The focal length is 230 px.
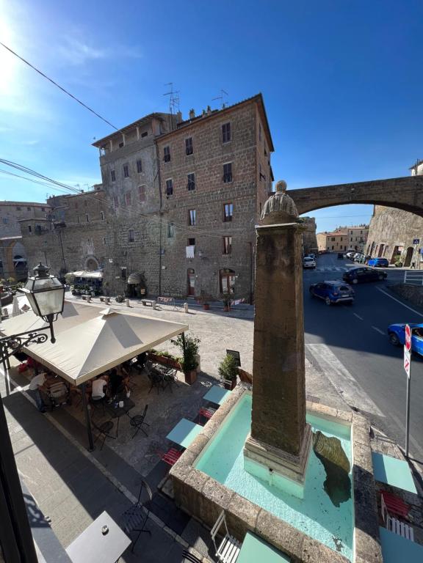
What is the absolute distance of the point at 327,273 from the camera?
28375mm

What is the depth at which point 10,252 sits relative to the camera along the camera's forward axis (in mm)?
38344

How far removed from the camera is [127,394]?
266 inches

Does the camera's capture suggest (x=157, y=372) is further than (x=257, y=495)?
Yes

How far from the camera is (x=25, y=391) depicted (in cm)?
737

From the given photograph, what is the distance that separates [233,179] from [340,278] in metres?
16.0

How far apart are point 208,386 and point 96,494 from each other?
3.80 m

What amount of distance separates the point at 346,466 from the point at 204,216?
674 inches

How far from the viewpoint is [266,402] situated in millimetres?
4125

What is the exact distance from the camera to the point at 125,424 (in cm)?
597

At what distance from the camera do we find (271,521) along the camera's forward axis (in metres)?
3.21

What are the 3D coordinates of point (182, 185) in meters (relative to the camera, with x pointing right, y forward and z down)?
(-2.44, 19.56, -8.07)

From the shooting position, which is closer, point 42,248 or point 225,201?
point 225,201

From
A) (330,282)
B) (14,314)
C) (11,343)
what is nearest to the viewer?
(11,343)

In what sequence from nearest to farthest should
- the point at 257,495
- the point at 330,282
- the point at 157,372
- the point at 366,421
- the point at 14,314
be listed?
the point at 257,495
the point at 366,421
the point at 157,372
the point at 14,314
the point at 330,282

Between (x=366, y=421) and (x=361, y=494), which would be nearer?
(x=361, y=494)

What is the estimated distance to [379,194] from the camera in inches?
740

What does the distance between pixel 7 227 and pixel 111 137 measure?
3655cm

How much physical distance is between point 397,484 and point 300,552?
2088 millimetres

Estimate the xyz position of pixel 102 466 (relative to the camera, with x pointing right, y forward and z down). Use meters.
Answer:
(-2.25, 4.80, 3.83)

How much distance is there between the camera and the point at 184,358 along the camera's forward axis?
296 inches

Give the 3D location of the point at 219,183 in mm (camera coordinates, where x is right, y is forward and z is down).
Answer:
(646, 17750, -7494)

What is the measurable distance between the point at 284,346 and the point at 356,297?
16667 mm
